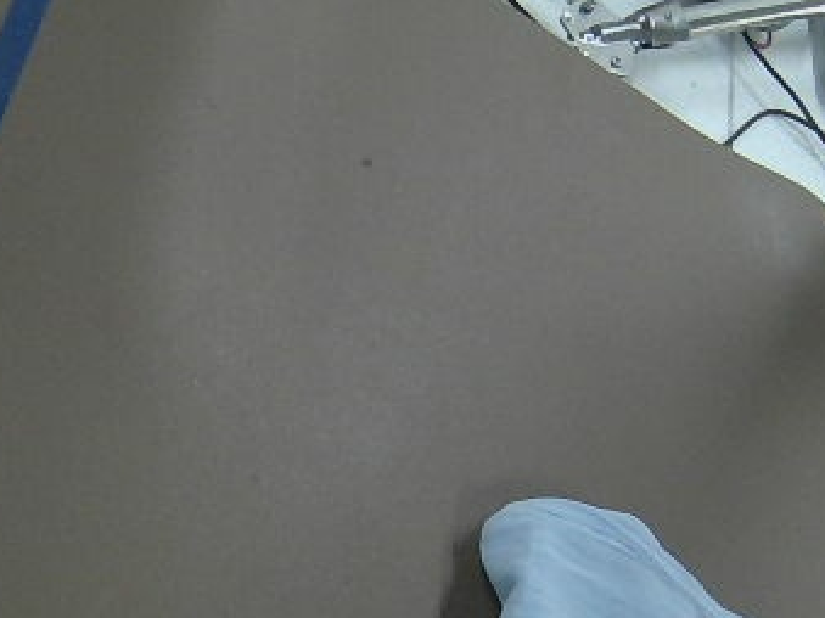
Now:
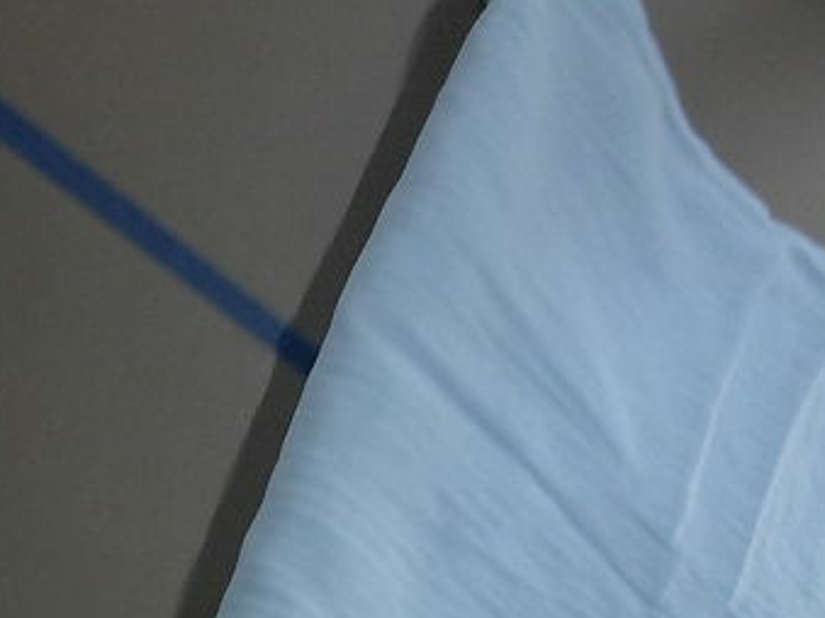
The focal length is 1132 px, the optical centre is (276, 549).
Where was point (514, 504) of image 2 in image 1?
out of view
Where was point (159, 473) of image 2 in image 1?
out of view
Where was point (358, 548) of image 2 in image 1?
out of view
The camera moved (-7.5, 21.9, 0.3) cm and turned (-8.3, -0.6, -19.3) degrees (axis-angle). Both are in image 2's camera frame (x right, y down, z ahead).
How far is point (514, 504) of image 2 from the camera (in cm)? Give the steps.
Match in image 1: out of view, so can't triangulate
Depth by eye ≈ 30.4 cm
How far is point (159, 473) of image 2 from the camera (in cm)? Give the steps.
Match in image 1: out of view, so can't triangulate
Depth by eye ≈ 25.2 cm
